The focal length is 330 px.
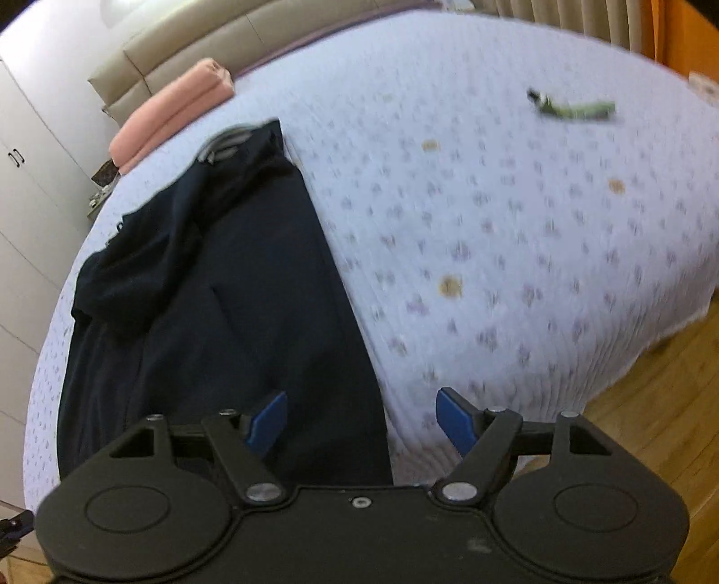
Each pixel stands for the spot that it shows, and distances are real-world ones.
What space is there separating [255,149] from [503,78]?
49.1 centimetres

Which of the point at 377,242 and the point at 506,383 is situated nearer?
the point at 506,383

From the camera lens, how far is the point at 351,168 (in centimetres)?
43.7

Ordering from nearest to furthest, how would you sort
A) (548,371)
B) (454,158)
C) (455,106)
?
(548,371), (454,158), (455,106)

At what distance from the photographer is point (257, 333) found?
314 mm

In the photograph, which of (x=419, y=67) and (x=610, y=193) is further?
(x=419, y=67)

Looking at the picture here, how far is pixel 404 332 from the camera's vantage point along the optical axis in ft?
0.906

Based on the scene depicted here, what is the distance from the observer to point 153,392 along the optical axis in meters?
0.309

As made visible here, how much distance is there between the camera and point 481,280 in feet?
0.915

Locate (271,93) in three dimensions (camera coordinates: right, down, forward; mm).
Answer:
(-304, -720, 884)

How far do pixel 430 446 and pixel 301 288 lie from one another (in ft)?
0.619

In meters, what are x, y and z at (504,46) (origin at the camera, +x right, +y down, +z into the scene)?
(0.379, -0.729, 0.630)

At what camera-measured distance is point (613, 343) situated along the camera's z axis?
0.237m

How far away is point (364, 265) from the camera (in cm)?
33.0

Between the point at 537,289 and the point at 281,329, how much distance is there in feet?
0.758

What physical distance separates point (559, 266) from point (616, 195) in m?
0.141

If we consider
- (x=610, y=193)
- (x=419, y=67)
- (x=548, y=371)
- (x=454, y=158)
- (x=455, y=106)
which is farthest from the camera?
(x=419, y=67)

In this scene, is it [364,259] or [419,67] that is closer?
[364,259]

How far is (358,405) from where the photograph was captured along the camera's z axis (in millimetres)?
249

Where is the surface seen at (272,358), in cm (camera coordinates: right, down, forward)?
(-8.4, 3.9, 29.3)

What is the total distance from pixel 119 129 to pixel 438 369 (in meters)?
2.523

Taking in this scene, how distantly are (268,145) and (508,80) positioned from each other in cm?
47.0

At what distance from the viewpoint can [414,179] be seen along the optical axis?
0.382 m
